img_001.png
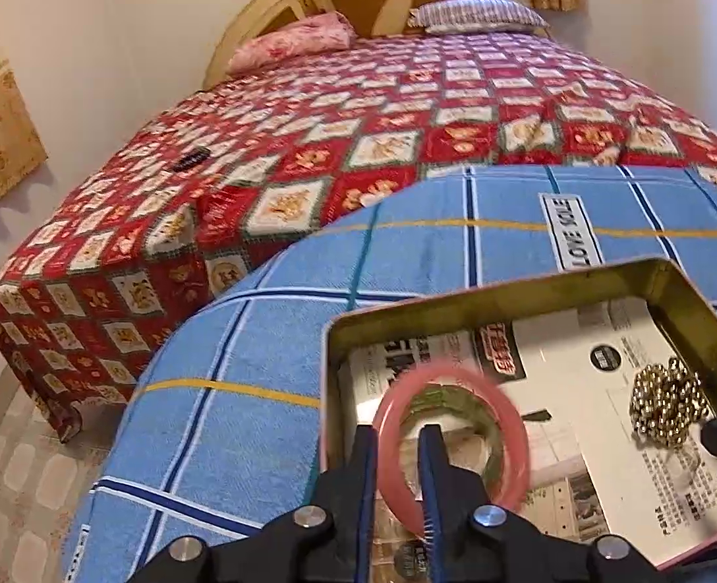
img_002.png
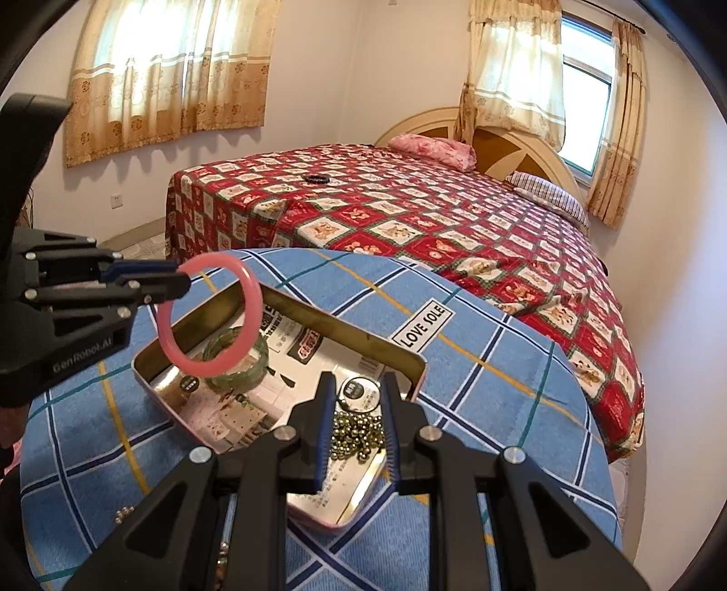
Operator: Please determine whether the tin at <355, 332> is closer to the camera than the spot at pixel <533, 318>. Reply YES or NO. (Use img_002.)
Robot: YES
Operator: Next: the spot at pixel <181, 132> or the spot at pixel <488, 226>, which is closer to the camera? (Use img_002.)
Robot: the spot at pixel <488, 226>
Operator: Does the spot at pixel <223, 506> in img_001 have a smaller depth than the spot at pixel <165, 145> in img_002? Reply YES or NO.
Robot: YES
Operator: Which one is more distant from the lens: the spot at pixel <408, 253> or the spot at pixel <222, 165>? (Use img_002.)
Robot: the spot at pixel <222, 165>
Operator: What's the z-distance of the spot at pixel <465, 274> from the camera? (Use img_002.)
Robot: roughly 428 millimeters
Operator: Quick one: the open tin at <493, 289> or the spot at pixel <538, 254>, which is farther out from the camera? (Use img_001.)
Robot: the spot at pixel <538, 254>
